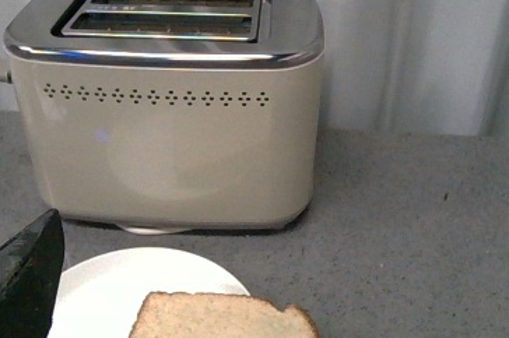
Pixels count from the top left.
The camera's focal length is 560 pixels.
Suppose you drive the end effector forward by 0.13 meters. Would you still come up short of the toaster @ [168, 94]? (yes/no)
Yes
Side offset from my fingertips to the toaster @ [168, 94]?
Left: 58 millimeters
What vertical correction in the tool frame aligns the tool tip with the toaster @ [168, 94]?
Down: 132 millimeters
